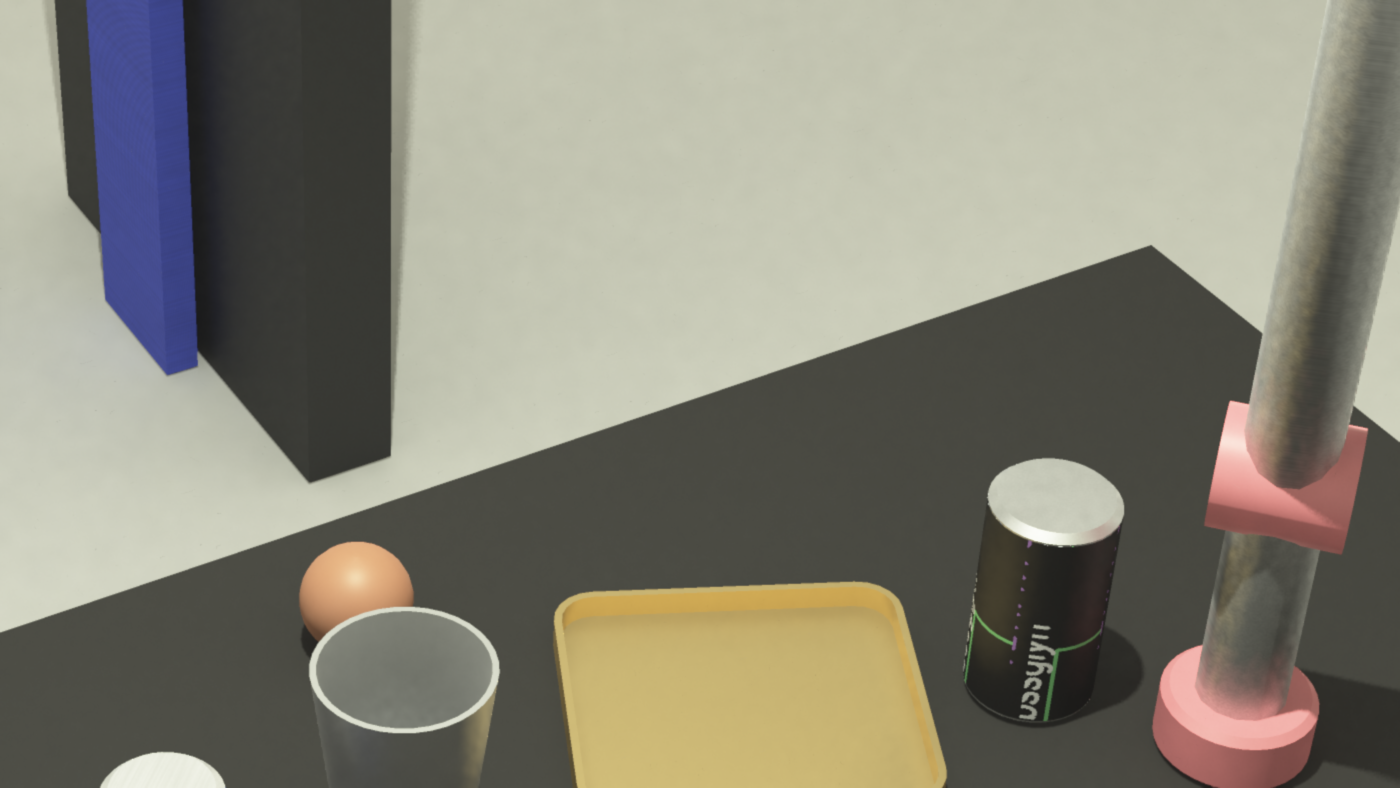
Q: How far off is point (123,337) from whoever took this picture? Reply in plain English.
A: 3.33m.
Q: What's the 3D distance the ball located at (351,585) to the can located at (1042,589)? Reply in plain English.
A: They're about 0.34m apart.
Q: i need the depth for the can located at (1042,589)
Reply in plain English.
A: Around 1.56m.
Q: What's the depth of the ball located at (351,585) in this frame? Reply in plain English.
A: Its depth is about 1.60m.
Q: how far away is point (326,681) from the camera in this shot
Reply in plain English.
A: 1.48m or so.
